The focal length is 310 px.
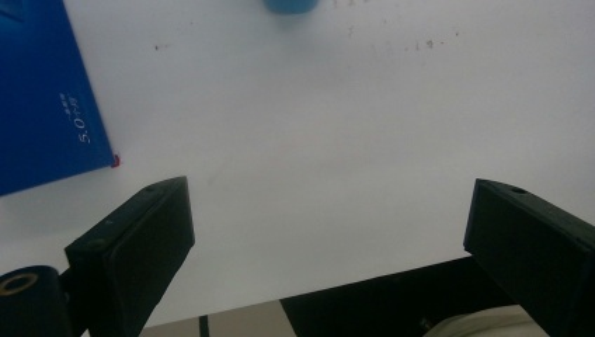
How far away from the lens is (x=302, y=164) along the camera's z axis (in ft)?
0.846

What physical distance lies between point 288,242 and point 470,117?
191mm

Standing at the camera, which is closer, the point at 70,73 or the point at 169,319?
the point at 70,73

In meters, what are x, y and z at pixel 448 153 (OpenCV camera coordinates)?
(0.131, -0.013, 0.264)

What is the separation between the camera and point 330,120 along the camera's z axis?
0.833ft

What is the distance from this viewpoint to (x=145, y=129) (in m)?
0.246

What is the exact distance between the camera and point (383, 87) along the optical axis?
0.253m

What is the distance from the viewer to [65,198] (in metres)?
0.251

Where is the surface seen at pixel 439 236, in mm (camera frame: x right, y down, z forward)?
(129, 61, 275)

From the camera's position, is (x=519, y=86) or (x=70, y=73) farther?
(x=519, y=86)

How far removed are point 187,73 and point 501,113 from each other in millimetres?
267

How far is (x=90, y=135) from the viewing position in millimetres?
233

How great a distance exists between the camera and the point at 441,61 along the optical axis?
25.2cm

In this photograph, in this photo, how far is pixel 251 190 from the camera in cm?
25.9

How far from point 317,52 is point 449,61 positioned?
0.364 ft

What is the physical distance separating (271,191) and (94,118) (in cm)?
15.0

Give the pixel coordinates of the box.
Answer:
[44, 98]

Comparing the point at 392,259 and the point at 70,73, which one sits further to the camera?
the point at 392,259
